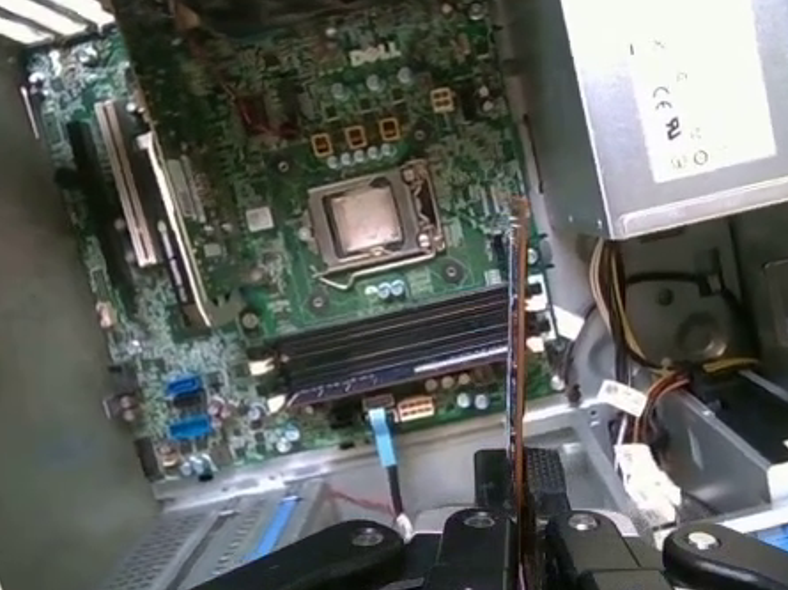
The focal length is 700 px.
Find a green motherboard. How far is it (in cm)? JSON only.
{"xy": [332, 158], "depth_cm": 36.8}
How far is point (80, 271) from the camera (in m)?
0.379
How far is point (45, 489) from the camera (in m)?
0.311
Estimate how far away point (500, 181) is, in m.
0.378
